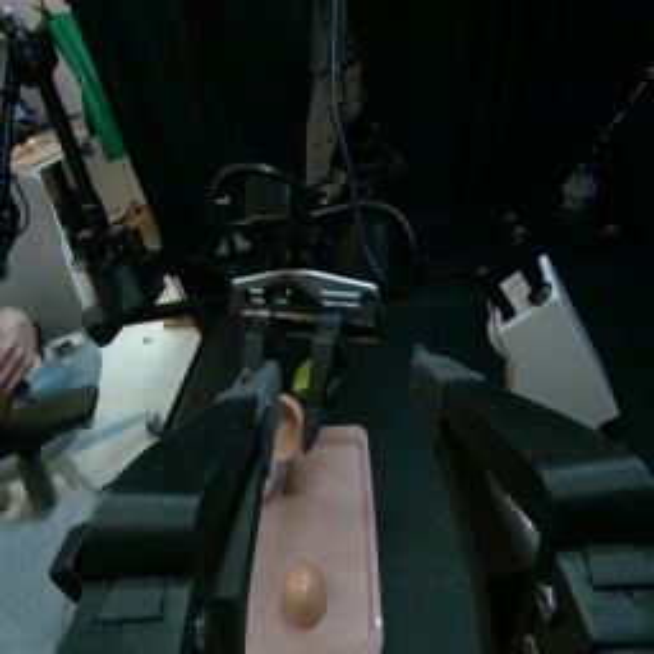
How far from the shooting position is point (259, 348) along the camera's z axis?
1.251 ft

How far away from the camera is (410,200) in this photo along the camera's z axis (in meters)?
0.856

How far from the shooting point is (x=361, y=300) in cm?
35.2
